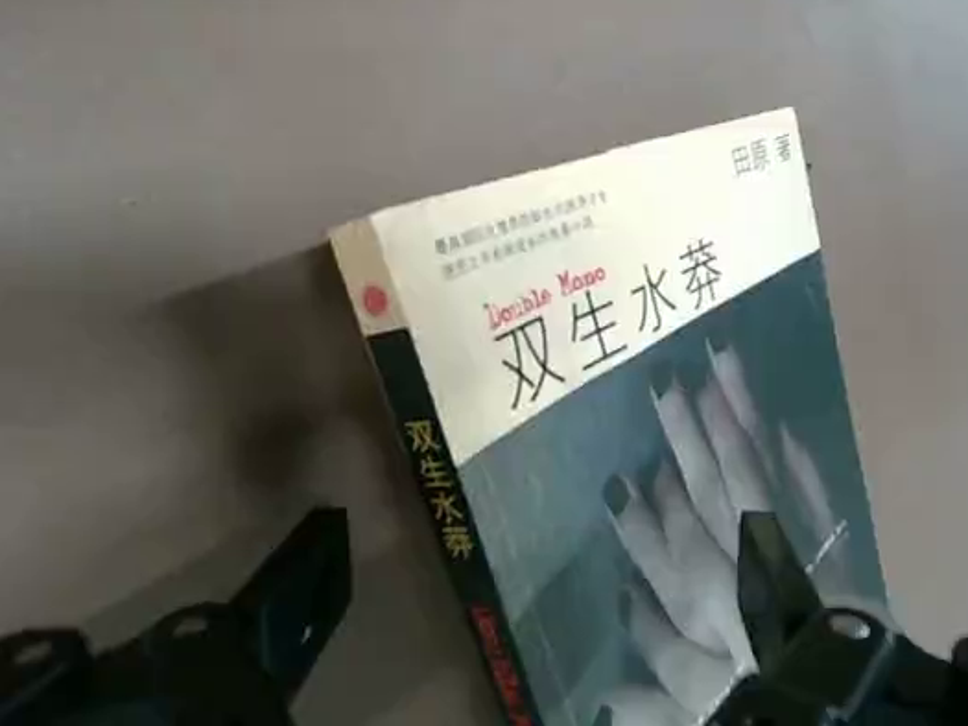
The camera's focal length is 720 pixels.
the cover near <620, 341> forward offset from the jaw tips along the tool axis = 2 cm
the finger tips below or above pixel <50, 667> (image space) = above
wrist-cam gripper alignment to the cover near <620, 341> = 2 cm to the right, 4 cm up
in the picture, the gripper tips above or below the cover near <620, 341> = below
